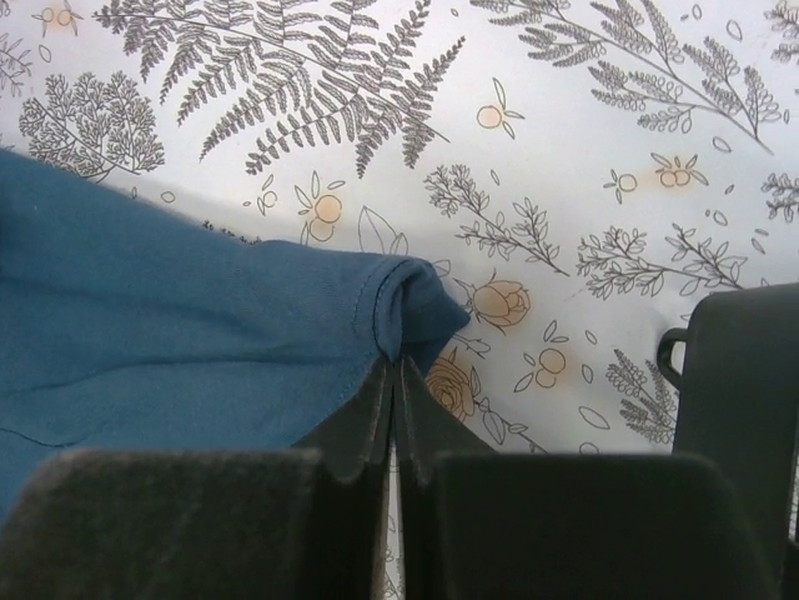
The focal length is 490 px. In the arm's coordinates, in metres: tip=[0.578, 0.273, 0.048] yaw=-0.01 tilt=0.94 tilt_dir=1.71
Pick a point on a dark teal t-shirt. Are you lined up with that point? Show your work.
Dark teal t-shirt: at (156, 331)
Going straight down, the gripper lands at: (411, 363)
Gap right in the picture ≈ -0.102 m
Gap up in the picture ≈ 0.011 m
Picture right, in the arm's axes = (cos(yaw), sin(yaw)) = (cos(-0.01), sin(-0.01)) = (1.000, -0.010)
Picture up, in the arm's axes = (-sin(yaw), cos(yaw)) = (0.010, 1.000)
Move = gap right × picture right + gap up × picture up = -0.102 × (1.000, -0.010) + 0.011 × (0.010, 1.000) = (-0.102, 0.012) m
New position = tip + move = (0.578, 0.273) + (-0.102, 0.012) = (0.476, 0.285) m
Length of the move = √((-0.102)² + 0.012²) = 0.103 m
Lined up (within 0.02 m)? 0.103 ≥ 0.02, so no
